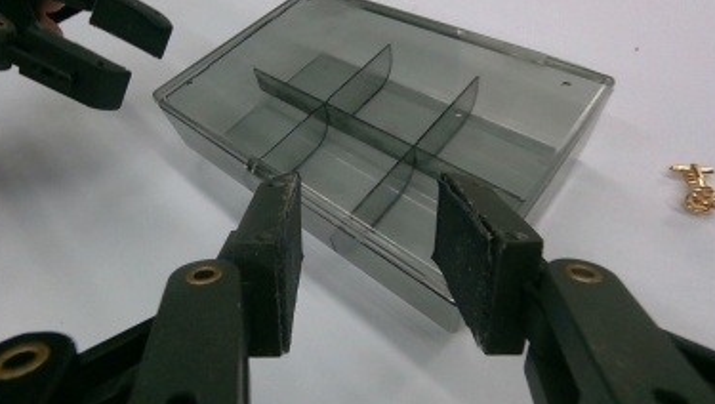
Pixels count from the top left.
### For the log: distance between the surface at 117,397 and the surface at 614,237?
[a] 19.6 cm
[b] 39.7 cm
a

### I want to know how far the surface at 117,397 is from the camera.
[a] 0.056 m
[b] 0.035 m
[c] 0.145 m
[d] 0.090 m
a

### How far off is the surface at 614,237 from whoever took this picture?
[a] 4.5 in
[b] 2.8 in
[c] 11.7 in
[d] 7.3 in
d

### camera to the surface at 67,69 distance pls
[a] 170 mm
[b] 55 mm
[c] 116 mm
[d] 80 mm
a

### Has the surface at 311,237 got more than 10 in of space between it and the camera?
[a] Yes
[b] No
b

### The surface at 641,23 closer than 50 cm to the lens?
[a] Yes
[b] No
a

